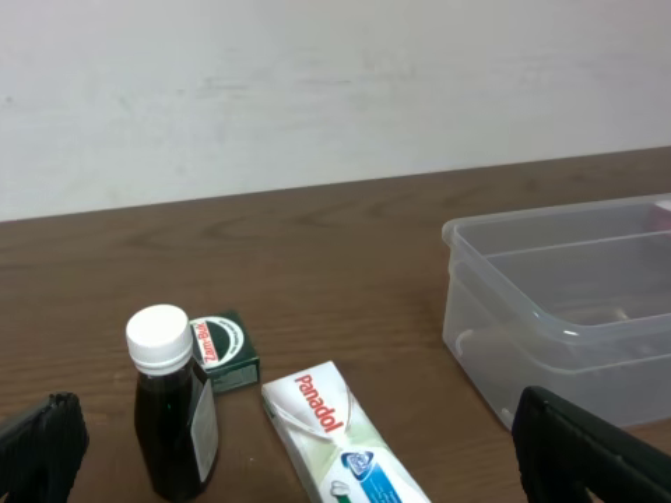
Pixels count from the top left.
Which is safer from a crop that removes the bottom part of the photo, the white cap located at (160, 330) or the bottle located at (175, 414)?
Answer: The white cap
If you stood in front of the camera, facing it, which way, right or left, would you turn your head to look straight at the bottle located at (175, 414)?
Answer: Right
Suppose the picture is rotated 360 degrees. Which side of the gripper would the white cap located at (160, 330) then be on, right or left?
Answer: Left
